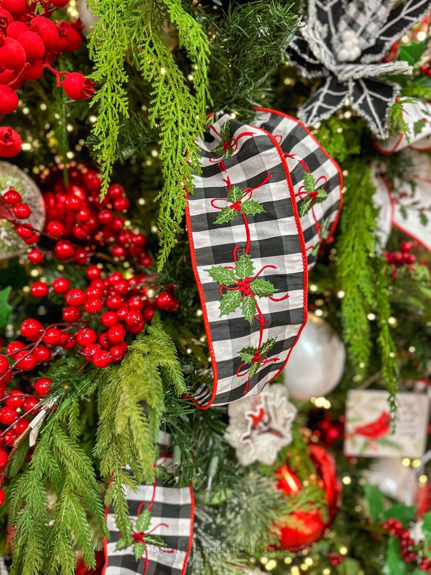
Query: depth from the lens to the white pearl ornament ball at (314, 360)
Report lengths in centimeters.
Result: approximately 60.3 centimeters
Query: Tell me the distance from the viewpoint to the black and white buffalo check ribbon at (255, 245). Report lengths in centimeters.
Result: approximately 42.0 centimeters
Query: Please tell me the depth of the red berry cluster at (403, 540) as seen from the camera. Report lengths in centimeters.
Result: approximately 65.6 centimeters
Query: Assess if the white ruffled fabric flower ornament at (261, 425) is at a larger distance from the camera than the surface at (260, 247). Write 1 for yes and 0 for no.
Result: 1
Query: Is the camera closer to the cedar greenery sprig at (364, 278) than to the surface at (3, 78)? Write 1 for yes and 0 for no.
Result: 0
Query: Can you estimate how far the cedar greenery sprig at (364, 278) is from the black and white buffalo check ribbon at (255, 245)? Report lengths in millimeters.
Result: approximately 171 millimeters
